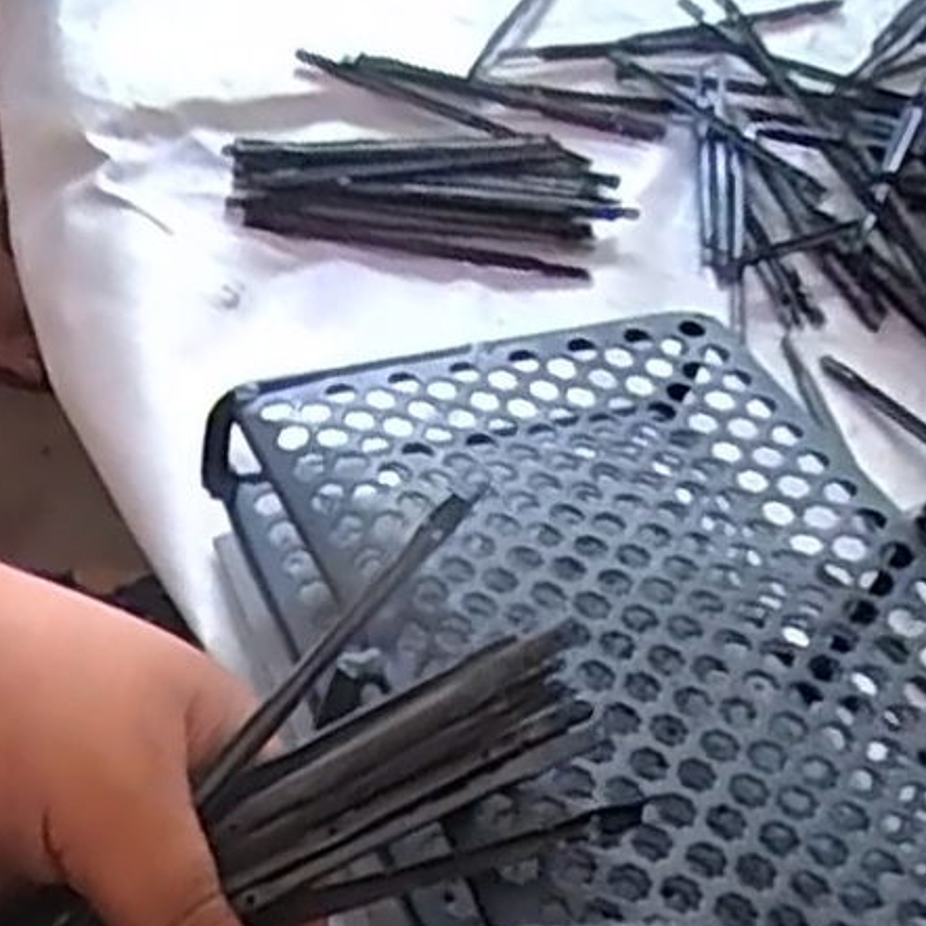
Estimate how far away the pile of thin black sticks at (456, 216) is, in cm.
55.1
